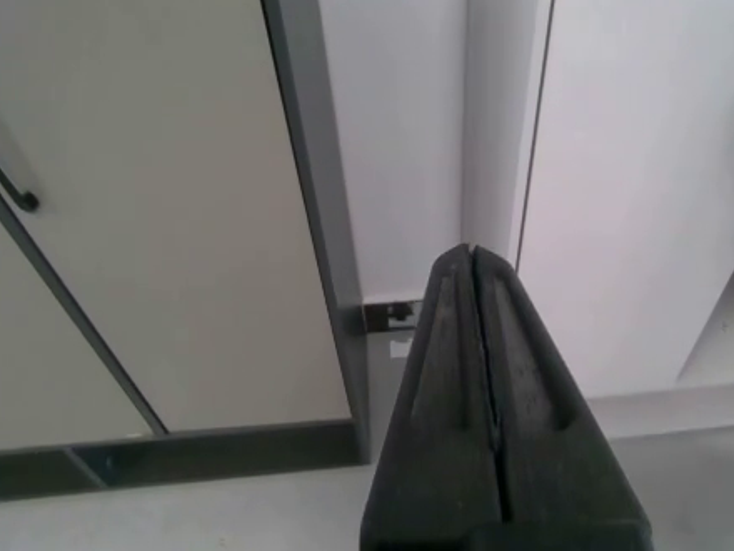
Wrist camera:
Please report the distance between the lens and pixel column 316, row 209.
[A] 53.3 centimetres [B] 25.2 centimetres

A

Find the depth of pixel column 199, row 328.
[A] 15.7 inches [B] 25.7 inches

B

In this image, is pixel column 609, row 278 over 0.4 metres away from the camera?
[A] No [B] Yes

B

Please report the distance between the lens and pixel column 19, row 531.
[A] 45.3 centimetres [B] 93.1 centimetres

B

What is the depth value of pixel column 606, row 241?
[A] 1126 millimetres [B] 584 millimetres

B

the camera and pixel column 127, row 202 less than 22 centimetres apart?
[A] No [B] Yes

A

